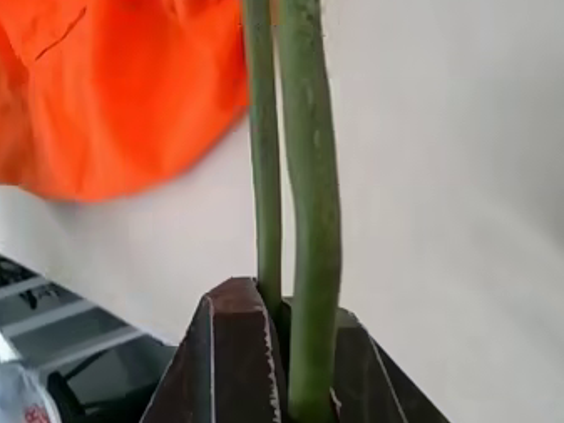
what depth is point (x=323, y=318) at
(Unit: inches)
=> 2.5 in.
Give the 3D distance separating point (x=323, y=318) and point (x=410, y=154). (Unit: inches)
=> 4.8 in.
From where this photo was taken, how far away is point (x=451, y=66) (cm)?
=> 16.5 cm.
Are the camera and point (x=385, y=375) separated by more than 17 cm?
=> No.
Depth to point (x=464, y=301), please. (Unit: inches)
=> 6.9 in.
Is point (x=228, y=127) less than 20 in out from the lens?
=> Yes.
